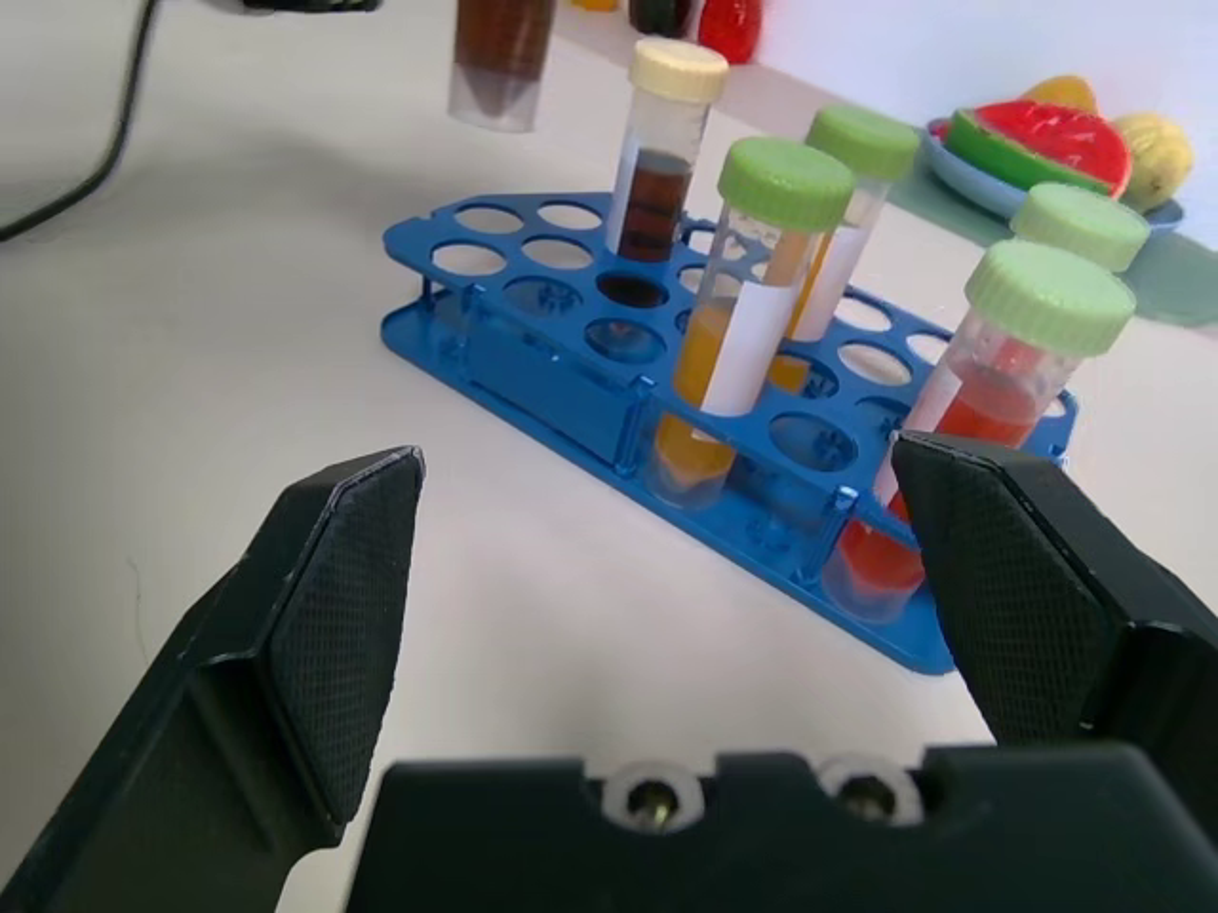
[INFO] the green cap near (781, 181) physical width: 3 cm
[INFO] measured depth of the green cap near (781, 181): 19 cm
